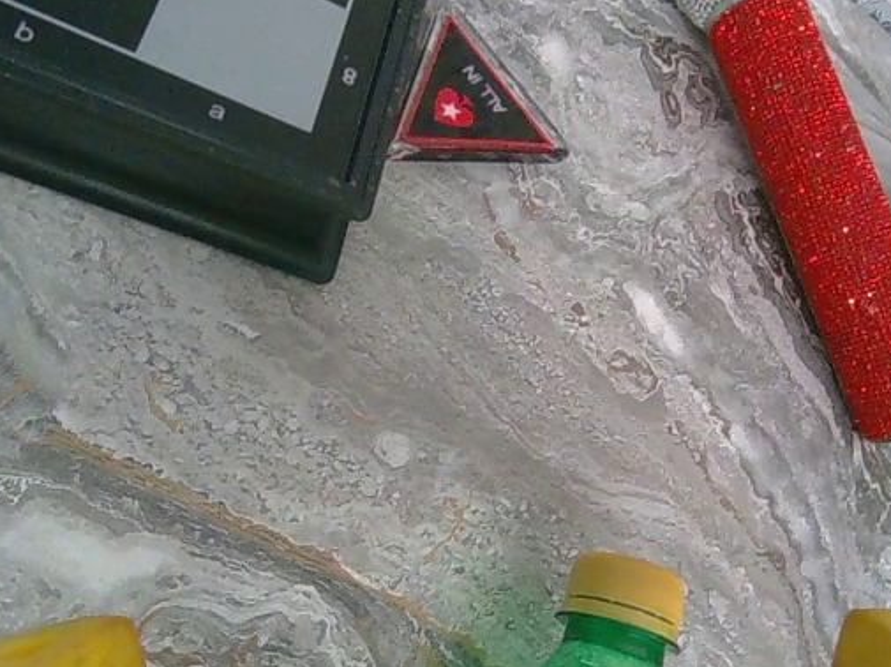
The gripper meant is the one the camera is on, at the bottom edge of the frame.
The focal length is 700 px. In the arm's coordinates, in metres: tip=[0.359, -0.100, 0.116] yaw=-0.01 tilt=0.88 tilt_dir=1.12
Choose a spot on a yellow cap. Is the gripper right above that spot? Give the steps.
Yellow cap: pixel (621, 595)
Where the gripper would land: (309, 638)
Offset right in the picture: about 0.067 m
Offset up in the picture: about 0.011 m
Picture right, in the arm's axes = (cos(yaw), sin(yaw)) = (cos(-0.01), sin(-0.01)) = (1.000, -0.010)
Picture up, in the arm's axes = (-sin(yaw), cos(yaw)) = (0.010, 1.000)
Move = offset right * picture right + offset up * picture up = 0.067 * (1.000, -0.010) + 0.011 * (0.010, 1.000) = (0.067, 0.010) m
New position = tip + move = (0.359, -0.100) + (0.067, 0.010) = (0.426, -0.090) m
Length of the move = sqrt(0.067^2 + 0.010^2) = 0.068 m
Lined up (within 0.02 m)? 0.068 >= 0.02, so no
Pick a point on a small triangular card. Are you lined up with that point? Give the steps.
Small triangular card: pixel (468, 106)
Where the gripper would land: (309, 638)
Offset right in the picture: about 0.037 m
Offset up in the picture: about 0.170 m
Picture right, in the arm's axes = (cos(yaw), sin(yaw)) = (cos(-0.01), sin(-0.01)) = (1.000, -0.010)
Picture up, in the arm's axes = (-sin(yaw), cos(yaw)) = (0.010, 1.000)
Move = offset right * picture right + offset up * picture up = 0.037 * (1.000, -0.010) + 0.170 * (0.010, 1.000) = (0.039, 0.170) m
New position = tip + move = (0.359, -0.100) + (0.039, 0.170) = (0.398, 0.070) m
Length of the move = sqrt(0.039^2 + 0.170^2) = 0.174 m
Lined up (within 0.02 m)? 0.174 >= 0.02, so no
